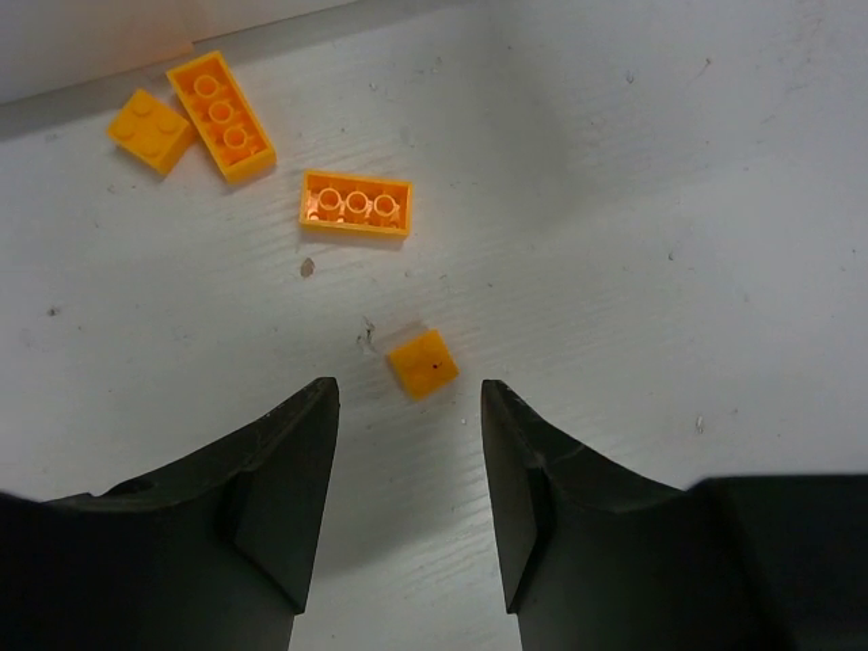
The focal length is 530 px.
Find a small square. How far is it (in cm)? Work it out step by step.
Pixel: (423, 365)
Opposite edges: (398, 379), (447, 352)
Span in the image = sqrt((447 - 398)^2 + (379 - 352)^2) = 56 px
Physical span: about 1.7 cm
Depth = focal length * physical span / span in the image = 530 * 1.7 / 56 = 16.1 cm
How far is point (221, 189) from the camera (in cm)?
15.5
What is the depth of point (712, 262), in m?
0.19
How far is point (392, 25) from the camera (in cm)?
16.6
